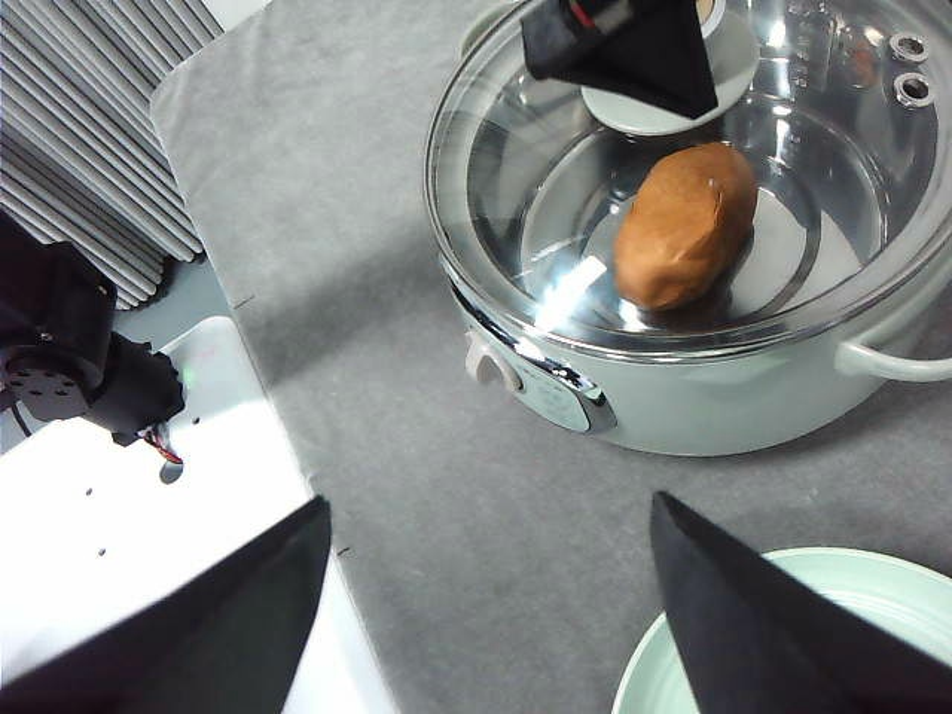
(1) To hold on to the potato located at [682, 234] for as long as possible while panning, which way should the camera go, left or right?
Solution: Right
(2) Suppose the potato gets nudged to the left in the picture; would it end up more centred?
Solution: Yes
